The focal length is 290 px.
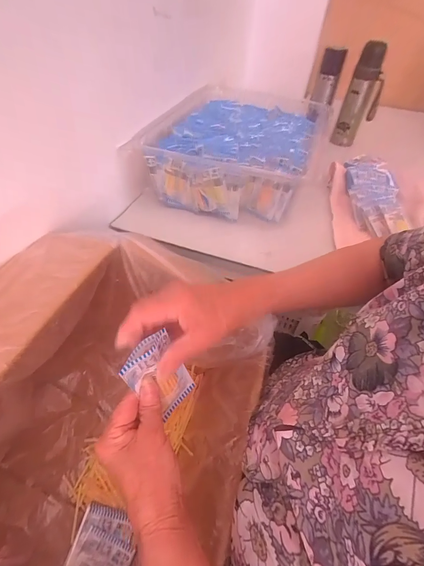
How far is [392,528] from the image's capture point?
0.163 m

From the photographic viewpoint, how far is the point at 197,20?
0.783 m

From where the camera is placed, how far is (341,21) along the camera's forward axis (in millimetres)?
954

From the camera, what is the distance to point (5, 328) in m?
0.286

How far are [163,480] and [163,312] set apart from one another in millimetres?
145

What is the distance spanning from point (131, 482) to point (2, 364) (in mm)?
152

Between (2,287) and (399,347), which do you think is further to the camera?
(2,287)

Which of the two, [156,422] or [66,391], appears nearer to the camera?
[156,422]

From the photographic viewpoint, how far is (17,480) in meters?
0.422

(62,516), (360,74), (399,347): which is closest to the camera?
(399,347)

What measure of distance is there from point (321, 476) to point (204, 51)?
46.29 inches

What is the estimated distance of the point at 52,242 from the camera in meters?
0.393

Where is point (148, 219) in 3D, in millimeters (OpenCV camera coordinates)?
(-127, -127, 571)

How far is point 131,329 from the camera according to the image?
0.940ft

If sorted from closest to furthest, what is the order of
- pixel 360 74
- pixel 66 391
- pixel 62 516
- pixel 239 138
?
pixel 62 516, pixel 66 391, pixel 239 138, pixel 360 74

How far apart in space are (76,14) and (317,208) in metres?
0.533

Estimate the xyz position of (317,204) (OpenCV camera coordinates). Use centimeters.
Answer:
(21.3, -15.8, 58.1)

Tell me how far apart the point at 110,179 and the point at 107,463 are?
0.499 m

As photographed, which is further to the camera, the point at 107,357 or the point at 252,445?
the point at 107,357

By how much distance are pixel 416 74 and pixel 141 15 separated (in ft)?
3.467

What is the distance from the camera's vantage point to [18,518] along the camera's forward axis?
404 mm

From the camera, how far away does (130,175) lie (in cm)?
58.8

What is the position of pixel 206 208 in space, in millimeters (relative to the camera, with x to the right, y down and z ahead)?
(-12, -151, 584)
